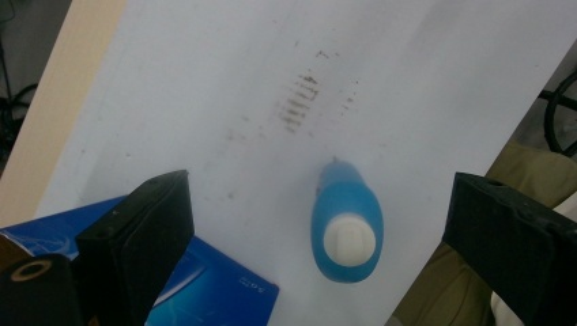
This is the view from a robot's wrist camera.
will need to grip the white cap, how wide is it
0.031 m
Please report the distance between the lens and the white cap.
0.180 m
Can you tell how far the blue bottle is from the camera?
0.192 m
